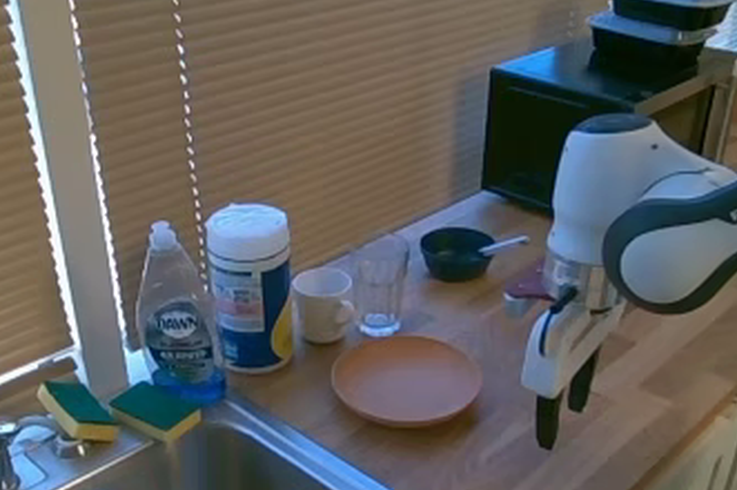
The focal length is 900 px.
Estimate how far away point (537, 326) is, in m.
0.863
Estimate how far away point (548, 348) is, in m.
0.858
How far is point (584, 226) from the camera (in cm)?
84.3
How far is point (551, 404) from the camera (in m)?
0.929
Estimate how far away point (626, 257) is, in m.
0.745
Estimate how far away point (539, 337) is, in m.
0.851
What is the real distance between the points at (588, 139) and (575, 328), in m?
0.182
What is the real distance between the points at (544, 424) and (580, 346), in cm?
9.9
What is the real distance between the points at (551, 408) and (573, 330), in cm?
10.4
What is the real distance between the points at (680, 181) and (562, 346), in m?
0.183
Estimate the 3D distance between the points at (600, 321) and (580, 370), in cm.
8.8
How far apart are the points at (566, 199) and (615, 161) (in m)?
0.059
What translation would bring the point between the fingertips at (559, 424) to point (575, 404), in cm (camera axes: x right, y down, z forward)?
2.5, -2.0, 2.6
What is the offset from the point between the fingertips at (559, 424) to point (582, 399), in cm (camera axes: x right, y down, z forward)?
3.0, -2.6, 1.8
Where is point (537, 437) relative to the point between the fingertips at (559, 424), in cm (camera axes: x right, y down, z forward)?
-3.3, 1.0, -3.5
